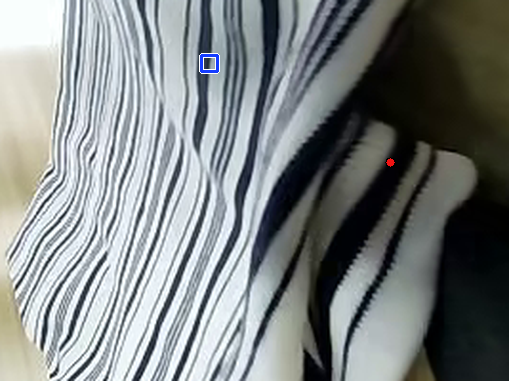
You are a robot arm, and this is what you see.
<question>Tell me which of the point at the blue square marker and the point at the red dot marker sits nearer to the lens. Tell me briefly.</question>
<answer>Pretty sure it's the point at the red dot marker.</answer>
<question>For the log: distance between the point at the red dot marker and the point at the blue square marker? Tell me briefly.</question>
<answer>About 0.041 metres apart.</answer>
